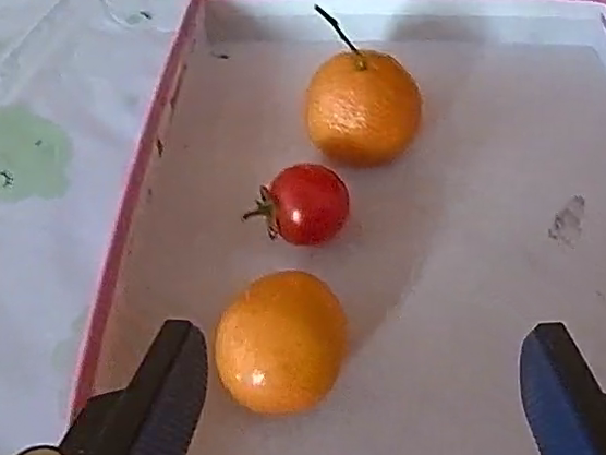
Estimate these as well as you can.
Any idea how wide the red tomato at (302, 205) is? 25mm
The red tomato at (302, 205) and the large orange at (285, 328): which of them is farther from the lens? the red tomato
